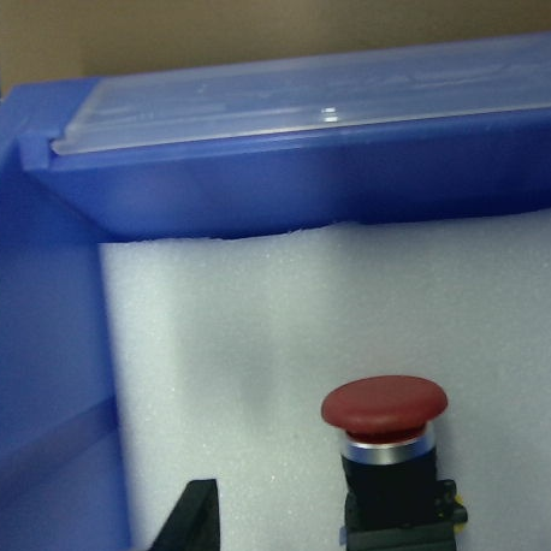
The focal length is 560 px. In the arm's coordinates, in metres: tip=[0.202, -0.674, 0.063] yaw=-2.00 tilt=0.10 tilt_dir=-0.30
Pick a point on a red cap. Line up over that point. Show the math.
Red cap: at (389, 408)
Where the gripper would land: (393, 487)
Offset right in the image: about -0.001 m
Offset up in the image: about 0.025 m
Image right, in the arm's axes = (cos(yaw), sin(yaw)) = (cos(-2.00), sin(-2.00)) = (-0.416, -0.909)
Image up, in the arm's axes = (-sin(yaw), cos(yaw)) = (0.909, -0.416)
Move = offset right * image right + offset up * image up = -0.001 * (-0.416, -0.909) + 0.025 * (0.909, -0.416) = (0.023, -0.009) m
Goal = tip + move = (0.202, -0.674) + (0.023, -0.009) = (0.225, -0.683) m
Length of the move = sqrt(0.023^2 + (-0.009)^2) = 0.025 m
Already lined up (within 0.02 m)? 0.025 >= 0.02, so no
